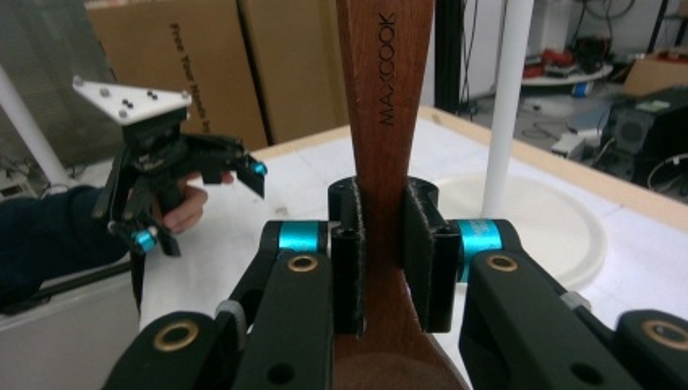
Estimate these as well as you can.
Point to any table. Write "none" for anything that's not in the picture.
<641, 262>
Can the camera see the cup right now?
No
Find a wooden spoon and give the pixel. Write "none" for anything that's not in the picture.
<385, 98>
